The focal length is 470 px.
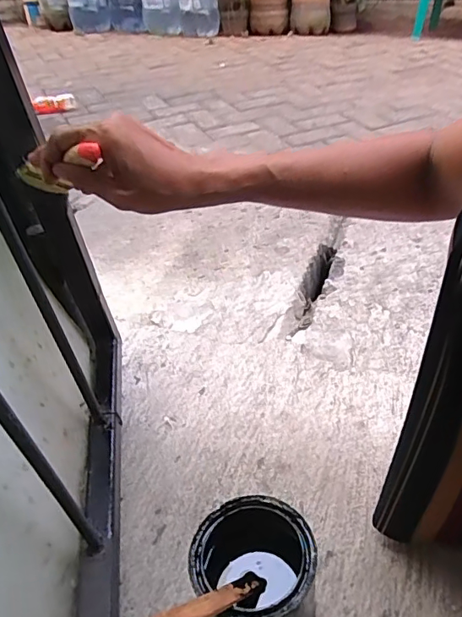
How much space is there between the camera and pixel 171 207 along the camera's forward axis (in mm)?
408

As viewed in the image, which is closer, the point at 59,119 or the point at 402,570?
the point at 402,570

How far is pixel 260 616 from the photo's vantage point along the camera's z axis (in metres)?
0.333

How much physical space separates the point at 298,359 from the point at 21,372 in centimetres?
39.5

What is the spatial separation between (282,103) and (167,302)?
1.517 m

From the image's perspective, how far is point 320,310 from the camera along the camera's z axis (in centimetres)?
81.8

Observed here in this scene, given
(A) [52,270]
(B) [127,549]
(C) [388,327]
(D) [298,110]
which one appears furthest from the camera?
(D) [298,110]

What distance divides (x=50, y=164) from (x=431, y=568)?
1.734 feet

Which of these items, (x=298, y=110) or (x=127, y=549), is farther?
(x=298, y=110)

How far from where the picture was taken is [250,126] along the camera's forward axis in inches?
75.52

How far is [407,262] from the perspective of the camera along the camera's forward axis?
0.905m

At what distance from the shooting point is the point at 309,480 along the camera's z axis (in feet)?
1.822

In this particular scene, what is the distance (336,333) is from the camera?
76.5 centimetres

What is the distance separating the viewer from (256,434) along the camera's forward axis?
616 mm

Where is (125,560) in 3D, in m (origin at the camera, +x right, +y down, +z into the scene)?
(-0.117, 0.279, 0.506)

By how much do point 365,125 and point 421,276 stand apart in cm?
117.1

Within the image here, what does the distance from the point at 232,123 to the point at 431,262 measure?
1.278m

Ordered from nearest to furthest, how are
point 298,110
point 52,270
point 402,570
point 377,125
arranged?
point 402,570
point 52,270
point 377,125
point 298,110

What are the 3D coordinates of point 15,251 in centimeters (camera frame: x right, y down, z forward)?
(-18.0, -4.6, 42.0)

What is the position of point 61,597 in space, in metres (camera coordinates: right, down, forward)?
(-0.149, 0.253, 0.403)

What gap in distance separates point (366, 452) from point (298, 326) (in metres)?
0.281

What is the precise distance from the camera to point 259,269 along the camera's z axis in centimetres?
91.6

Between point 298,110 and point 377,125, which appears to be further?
point 298,110
